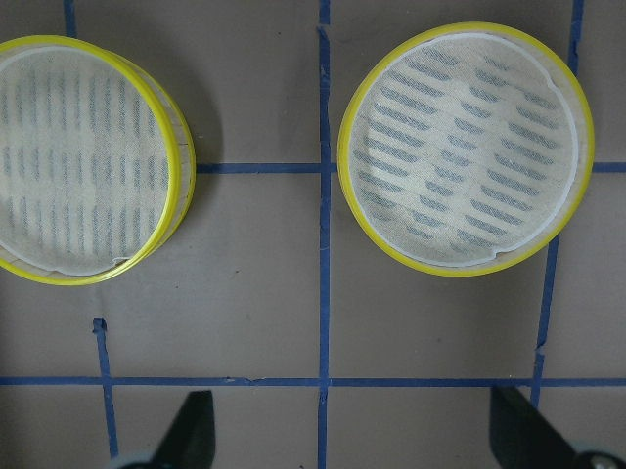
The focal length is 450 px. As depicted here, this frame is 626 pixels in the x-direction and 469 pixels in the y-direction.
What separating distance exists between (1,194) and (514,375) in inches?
22.23

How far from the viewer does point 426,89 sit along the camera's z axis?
16.54 inches

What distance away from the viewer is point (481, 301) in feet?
1.597

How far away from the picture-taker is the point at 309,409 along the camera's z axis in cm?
51.6

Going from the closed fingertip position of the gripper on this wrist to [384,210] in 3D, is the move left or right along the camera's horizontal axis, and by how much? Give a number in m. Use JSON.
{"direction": "right", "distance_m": 0.056}

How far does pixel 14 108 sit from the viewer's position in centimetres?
42.3

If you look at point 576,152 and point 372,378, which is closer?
point 576,152

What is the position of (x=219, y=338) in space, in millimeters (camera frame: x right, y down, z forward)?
(-105, 115, 500)

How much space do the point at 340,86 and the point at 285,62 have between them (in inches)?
2.30

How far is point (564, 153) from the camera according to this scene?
42.3cm

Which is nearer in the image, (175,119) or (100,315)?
(175,119)

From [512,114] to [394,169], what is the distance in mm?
118

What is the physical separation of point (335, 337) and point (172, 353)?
181 mm

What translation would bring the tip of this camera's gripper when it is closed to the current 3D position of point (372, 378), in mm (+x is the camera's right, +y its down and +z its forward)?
(52, 103, 347)

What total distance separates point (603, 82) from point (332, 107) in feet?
0.865

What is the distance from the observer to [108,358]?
1.665ft

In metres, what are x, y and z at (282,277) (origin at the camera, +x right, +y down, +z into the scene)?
(-0.035, 0.046, 0.484)

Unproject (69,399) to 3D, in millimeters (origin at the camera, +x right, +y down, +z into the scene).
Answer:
(-281, 189, 519)

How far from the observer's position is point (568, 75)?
15.26 inches

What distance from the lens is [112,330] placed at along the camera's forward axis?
1.642 feet

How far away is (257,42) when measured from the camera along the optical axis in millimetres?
434

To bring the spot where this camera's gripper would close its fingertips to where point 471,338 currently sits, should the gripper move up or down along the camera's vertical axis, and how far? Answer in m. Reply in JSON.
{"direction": "down", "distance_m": 0.056}

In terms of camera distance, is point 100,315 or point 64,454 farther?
point 64,454

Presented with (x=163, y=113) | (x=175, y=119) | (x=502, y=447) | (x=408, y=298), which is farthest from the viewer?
(x=408, y=298)

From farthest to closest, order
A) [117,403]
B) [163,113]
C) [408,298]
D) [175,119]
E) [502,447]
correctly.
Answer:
[117,403], [408,298], [175,119], [163,113], [502,447]

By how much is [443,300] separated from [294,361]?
0.575 feet

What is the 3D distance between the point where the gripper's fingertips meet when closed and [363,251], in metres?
0.323
